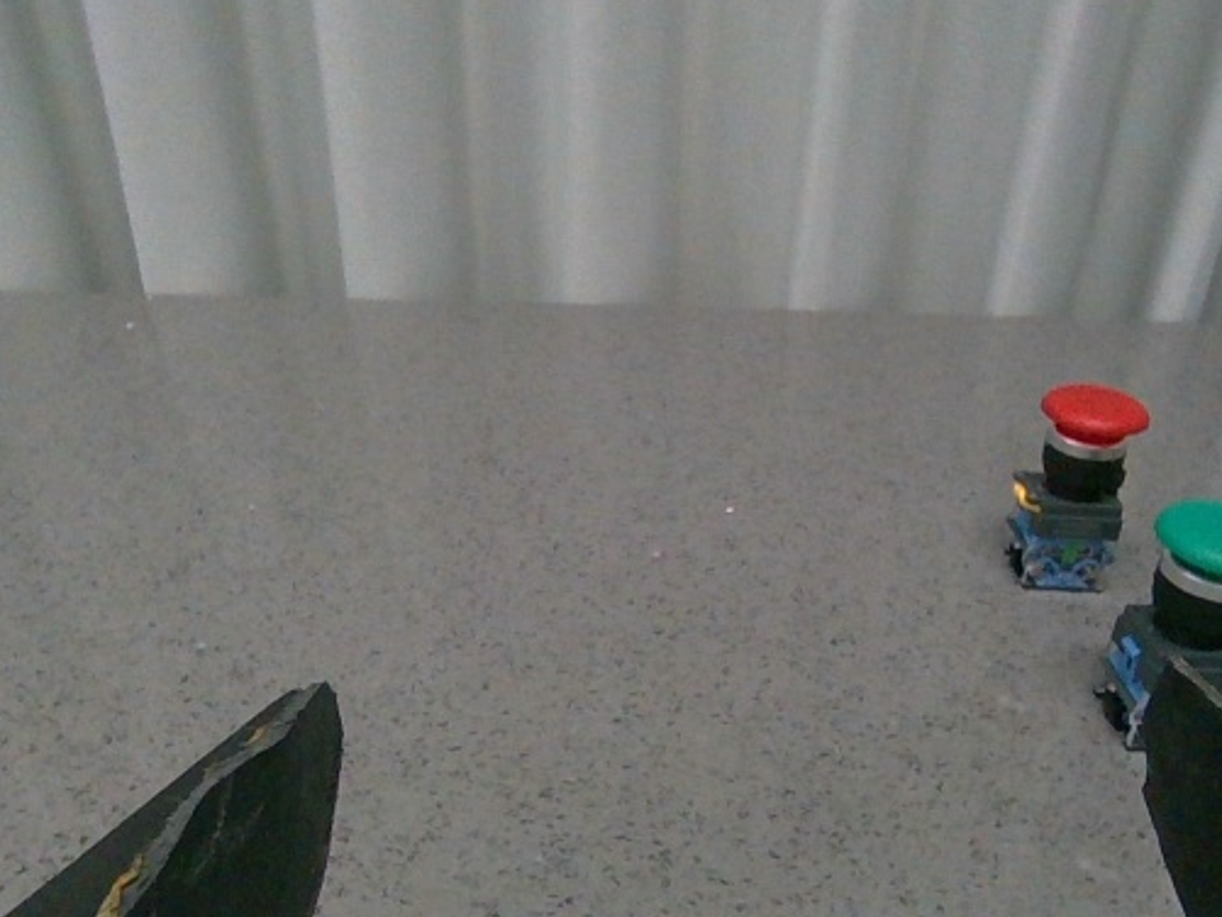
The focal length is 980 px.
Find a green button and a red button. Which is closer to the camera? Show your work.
Green button: at (1218, 537), depth ~ 27.6 cm
Red button: at (1089, 413), depth ~ 35.1 cm
Comparison: 27.6 < 35.1
Answer: green button
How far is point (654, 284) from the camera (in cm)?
70.1
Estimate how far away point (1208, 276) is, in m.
0.68
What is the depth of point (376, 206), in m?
0.67
